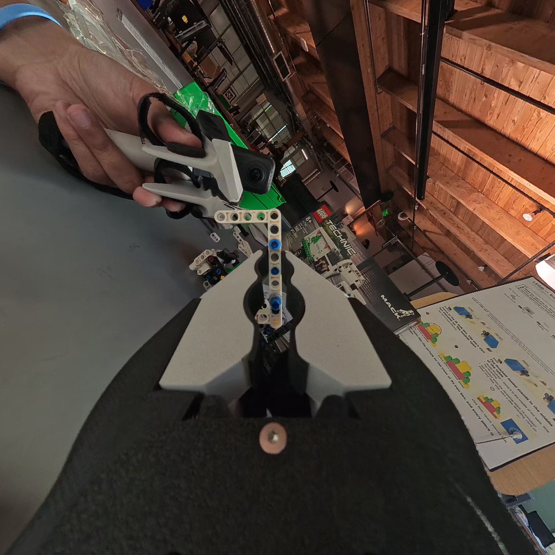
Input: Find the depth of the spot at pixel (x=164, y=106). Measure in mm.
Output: Estimated at 178 mm.
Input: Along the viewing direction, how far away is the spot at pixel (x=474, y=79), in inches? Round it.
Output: I'd estimate 116 in.
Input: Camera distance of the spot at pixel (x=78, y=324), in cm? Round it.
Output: The spot at pixel (x=78, y=324) sits about 13 cm away.
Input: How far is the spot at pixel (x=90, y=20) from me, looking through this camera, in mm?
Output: About 367 mm.
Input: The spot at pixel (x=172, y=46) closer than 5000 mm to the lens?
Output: Yes.
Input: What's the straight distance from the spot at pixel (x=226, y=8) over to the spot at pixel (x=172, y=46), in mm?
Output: Best guess: 3853 mm.
